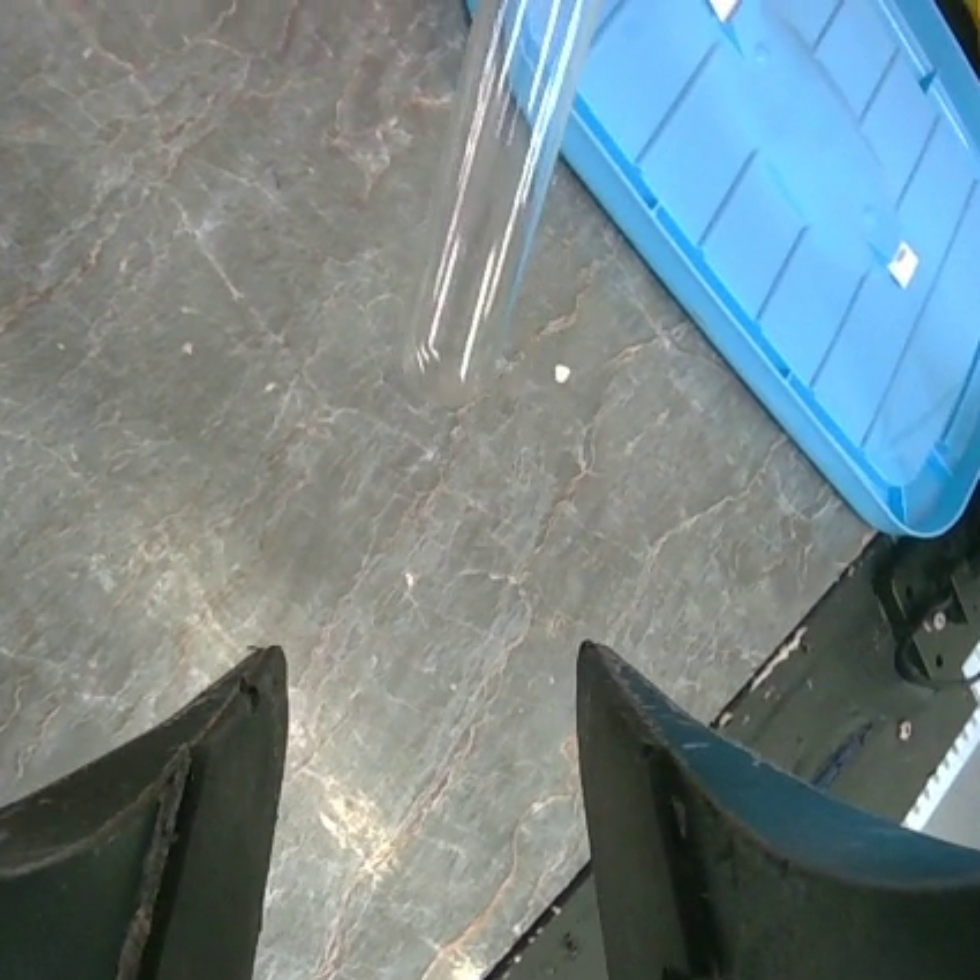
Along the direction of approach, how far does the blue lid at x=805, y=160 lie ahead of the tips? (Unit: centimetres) 30.9
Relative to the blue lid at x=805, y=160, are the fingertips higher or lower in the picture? lower
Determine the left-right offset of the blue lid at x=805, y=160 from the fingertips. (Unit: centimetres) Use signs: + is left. -16.4
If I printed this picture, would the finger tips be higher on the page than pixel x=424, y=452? no
